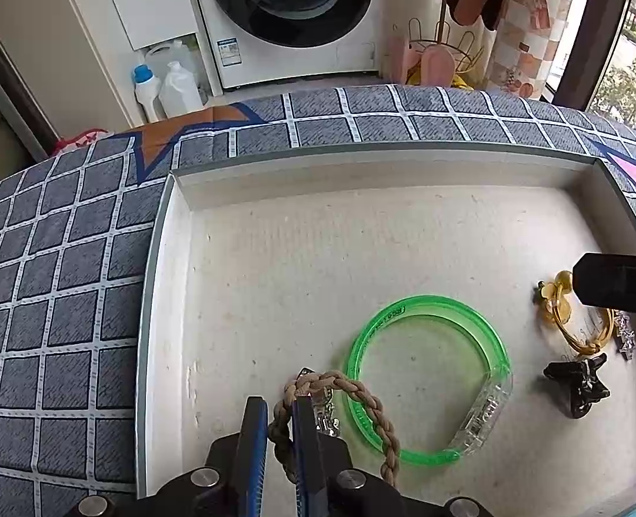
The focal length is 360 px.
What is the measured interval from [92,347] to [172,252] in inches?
2.88

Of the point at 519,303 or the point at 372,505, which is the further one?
the point at 519,303

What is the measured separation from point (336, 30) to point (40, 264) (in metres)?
1.005

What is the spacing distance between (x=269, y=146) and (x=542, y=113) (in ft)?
0.825

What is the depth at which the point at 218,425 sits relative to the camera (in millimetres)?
147

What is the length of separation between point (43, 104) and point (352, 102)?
0.938 metres

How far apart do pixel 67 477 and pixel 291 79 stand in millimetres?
1356

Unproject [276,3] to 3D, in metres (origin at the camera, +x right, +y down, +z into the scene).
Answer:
(-0.098, -0.785, 0.901)

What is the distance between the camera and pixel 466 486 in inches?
5.04

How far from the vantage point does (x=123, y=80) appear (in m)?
0.898

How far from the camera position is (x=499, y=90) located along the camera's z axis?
84.1 cm

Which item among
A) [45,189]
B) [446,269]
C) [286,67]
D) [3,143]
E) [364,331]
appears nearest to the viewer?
[364,331]

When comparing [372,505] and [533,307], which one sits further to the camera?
[533,307]

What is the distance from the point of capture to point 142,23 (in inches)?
36.52

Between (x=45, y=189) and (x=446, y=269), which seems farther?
(x=45, y=189)

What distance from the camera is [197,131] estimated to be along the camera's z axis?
0.836ft

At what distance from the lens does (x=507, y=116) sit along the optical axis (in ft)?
0.877

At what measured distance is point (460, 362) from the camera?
0.518ft

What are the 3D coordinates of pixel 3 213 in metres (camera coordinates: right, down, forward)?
(-0.280, -0.055, 0.237)

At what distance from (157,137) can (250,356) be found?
0.195 metres

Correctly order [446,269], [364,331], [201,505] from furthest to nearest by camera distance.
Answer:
[446,269], [364,331], [201,505]

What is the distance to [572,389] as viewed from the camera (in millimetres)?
141

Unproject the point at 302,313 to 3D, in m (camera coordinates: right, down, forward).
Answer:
(-0.007, 0.027, 0.175)
